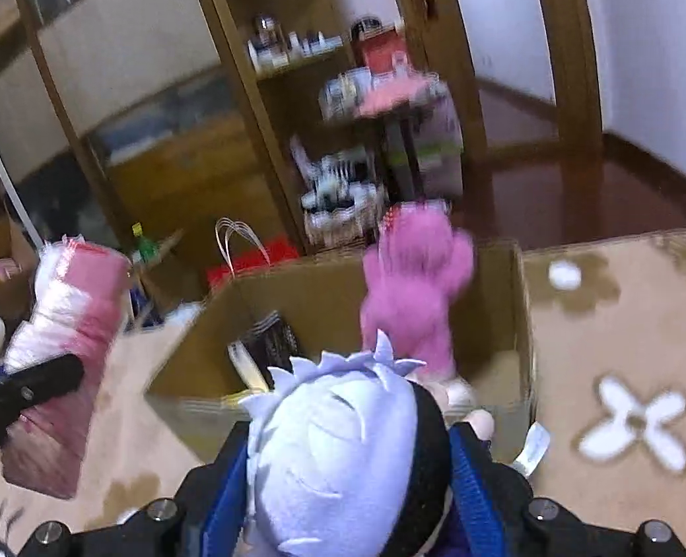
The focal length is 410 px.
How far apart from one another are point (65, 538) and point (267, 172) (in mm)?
1344

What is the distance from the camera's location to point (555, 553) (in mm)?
53

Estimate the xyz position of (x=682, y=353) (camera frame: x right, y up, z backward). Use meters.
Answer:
(0.280, -0.052, -0.246)

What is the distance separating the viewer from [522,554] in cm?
5.8

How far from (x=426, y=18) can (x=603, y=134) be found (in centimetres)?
110.6

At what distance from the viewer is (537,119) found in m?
1.763

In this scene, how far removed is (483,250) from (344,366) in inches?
7.41

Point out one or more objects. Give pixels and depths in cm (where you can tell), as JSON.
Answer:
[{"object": "pink plush bear", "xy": [413, 290], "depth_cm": 24.7}, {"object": "plush doll", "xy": [327, 469], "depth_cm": 9.0}, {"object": "open cardboard box", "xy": [520, 310]}]

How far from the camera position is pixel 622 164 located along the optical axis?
1.605 metres

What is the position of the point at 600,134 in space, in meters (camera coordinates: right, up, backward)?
(1.323, 0.794, -1.730)

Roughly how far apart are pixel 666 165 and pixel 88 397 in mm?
1963

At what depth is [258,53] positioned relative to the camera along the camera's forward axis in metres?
1.157

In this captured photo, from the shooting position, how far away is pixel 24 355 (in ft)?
0.494

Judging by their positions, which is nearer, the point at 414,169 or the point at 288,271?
the point at 288,271

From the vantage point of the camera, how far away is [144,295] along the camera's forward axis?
1.099m

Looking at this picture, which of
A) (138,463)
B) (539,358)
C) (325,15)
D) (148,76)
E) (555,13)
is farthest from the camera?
(555,13)

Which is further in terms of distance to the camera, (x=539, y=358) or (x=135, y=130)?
(x=135, y=130)

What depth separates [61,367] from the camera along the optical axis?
0.496 ft
